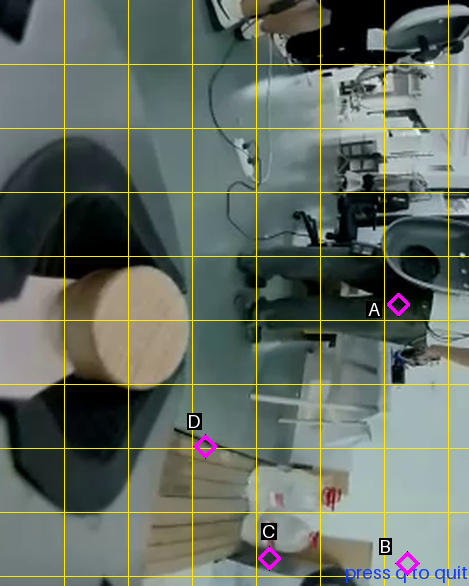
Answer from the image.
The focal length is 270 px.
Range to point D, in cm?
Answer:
125
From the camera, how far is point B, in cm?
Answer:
113
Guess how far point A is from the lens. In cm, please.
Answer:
97
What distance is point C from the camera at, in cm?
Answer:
146
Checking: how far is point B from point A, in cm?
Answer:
208
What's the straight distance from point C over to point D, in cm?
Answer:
125
